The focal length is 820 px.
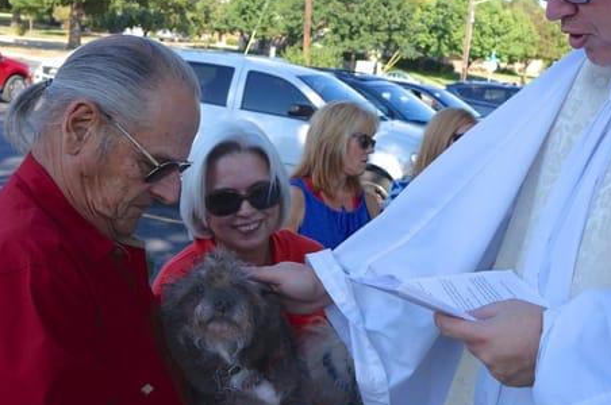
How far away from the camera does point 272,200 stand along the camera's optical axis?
3.08 m

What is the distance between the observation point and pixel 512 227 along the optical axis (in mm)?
2246

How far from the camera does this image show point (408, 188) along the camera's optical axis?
2.35 metres

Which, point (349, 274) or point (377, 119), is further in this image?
point (377, 119)

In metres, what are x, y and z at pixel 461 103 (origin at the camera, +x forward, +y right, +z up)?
(18.64, 3.59, 2.28)

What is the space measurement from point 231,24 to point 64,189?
55.0m

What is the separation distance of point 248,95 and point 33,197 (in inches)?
355

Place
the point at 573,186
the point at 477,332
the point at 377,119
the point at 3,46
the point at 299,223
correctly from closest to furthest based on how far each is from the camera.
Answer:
the point at 477,332 → the point at 573,186 → the point at 299,223 → the point at 377,119 → the point at 3,46

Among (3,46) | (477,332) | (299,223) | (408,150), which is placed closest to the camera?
(477,332)

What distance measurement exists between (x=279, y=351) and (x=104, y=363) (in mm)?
748

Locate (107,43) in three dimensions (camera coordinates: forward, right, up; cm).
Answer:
(193, -46, 37)

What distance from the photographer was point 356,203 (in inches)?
199

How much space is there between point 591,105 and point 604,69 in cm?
10

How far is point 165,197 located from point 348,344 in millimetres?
710

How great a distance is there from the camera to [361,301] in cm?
225

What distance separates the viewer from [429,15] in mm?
59404

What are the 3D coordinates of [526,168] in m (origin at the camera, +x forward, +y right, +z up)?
(2.19, 0.60, 0.09)

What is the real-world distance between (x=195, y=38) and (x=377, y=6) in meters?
19.8

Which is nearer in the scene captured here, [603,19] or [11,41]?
[603,19]

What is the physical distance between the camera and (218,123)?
3.17 m

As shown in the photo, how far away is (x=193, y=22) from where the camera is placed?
50.6 meters

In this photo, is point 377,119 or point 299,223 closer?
point 299,223

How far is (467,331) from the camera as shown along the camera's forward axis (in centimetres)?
167
